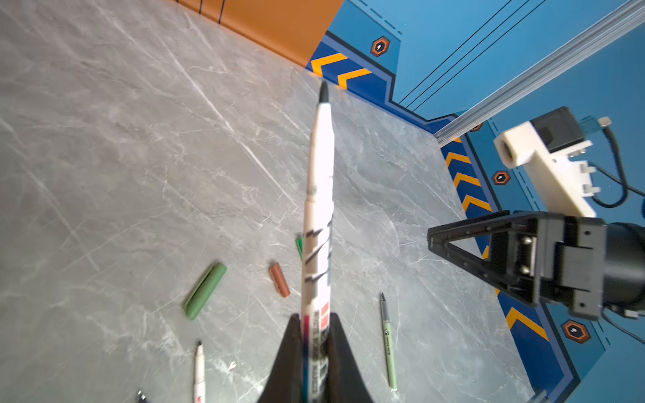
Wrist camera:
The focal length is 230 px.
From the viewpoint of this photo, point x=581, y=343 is 21in away.
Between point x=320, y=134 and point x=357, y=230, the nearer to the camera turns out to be point x=320, y=134.
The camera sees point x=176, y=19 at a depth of 15in.
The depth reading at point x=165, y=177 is 11in.
